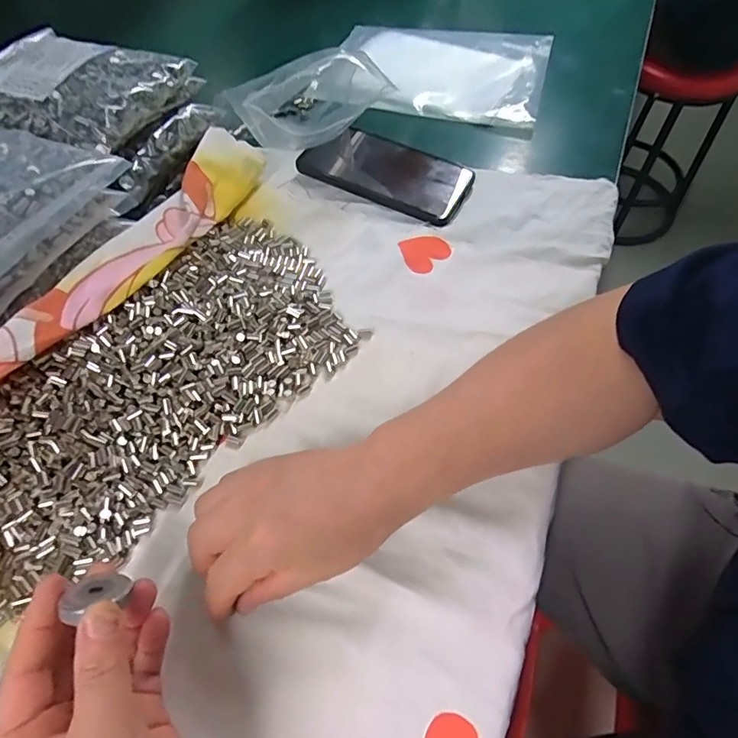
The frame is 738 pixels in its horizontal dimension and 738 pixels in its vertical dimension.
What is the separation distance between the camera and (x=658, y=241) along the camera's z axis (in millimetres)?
1477

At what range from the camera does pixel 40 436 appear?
317mm

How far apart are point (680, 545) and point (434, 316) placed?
0.955 ft

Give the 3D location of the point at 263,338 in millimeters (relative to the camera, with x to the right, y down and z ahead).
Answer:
(-79, -23, 363)

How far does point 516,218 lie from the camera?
0.443m

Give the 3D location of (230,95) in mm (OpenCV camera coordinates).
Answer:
(-129, -253, 447)

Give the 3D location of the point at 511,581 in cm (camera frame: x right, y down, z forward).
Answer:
(8.3, 12.3, 27.9)

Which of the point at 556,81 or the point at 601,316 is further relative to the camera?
the point at 556,81

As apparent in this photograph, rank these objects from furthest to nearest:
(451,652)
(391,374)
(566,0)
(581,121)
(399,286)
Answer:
(566,0) > (581,121) > (399,286) > (391,374) > (451,652)

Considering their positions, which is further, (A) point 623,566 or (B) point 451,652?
(A) point 623,566

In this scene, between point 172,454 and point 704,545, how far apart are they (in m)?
0.431

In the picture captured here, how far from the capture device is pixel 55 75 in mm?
391

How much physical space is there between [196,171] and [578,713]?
2.993 ft

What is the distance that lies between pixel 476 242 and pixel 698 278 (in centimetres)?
19.5

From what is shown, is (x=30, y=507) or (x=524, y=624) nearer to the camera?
(x=524, y=624)

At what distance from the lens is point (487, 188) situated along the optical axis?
47.1 centimetres

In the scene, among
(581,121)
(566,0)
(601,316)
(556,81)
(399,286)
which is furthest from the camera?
(566,0)

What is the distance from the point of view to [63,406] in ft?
1.071

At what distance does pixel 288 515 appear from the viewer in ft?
0.781

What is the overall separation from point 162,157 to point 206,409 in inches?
9.81

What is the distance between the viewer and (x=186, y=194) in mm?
410

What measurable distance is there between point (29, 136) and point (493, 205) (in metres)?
0.386

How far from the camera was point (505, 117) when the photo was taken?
0.522 meters
